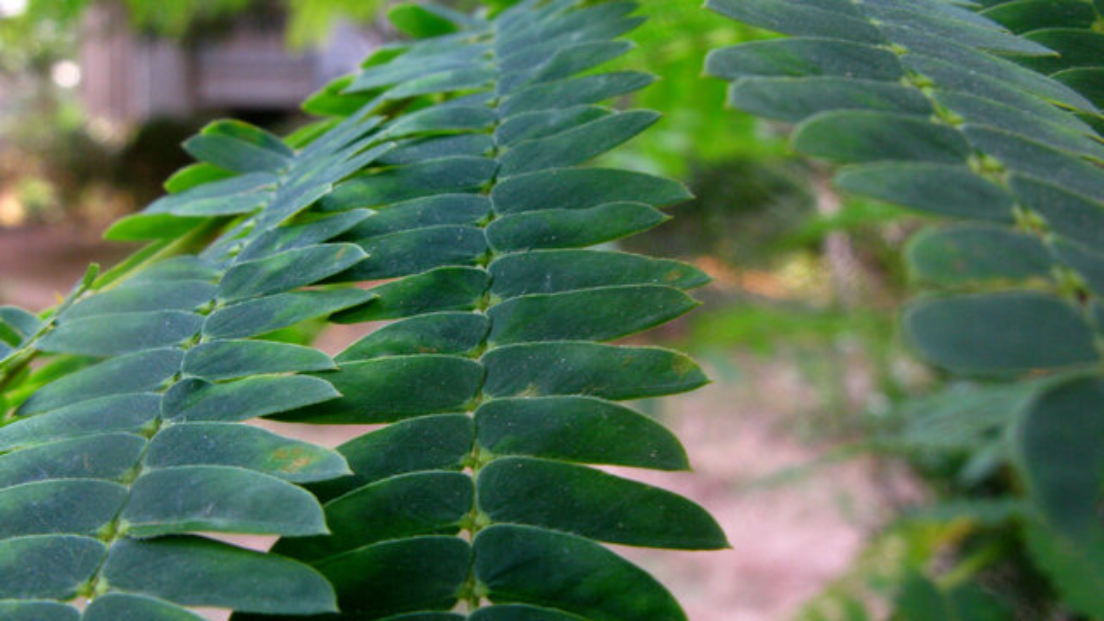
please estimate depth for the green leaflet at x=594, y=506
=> ~4.9 inches
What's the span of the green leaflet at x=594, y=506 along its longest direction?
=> ~1.0 inches
